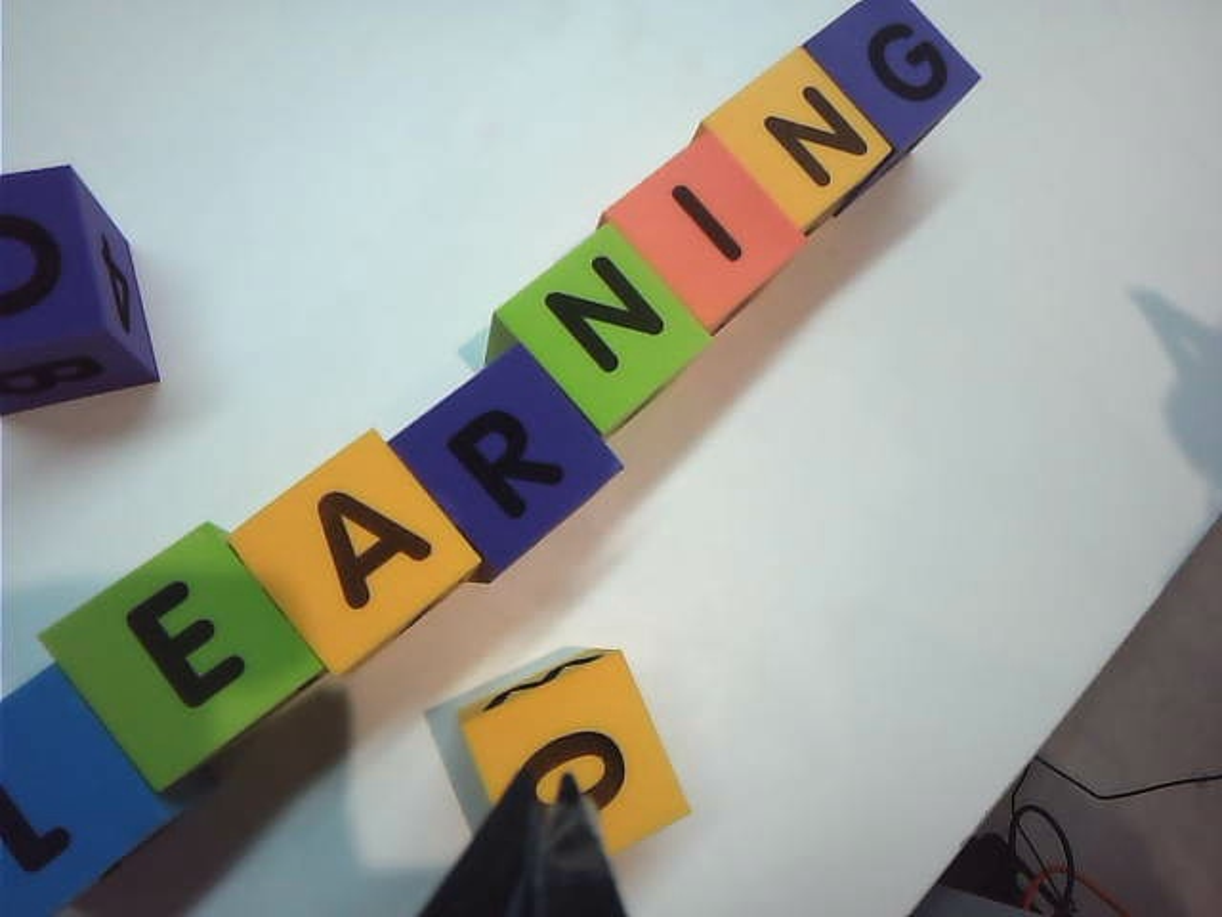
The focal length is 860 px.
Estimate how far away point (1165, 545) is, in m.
0.353
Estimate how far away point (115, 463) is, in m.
0.282
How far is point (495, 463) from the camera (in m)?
0.236
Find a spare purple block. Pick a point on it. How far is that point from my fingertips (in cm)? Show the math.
Where the fingertips would meet: pixel (542, 808), depth ≈ 9.5 cm
Spare purple block: pixel (67, 289), depth ≈ 24.1 cm
Ahead = object depth - fingertip depth = 24.1 - 9.5 = 14.6 cm
Right of the fingertips ≈ -14.6 cm
Down from the fingertips ≈ -8.5 cm
Straight-line distance = √(ahead² + right² + down²) = √(14.6² + (-14.6)² + (-8.5)²) = 22.3 cm
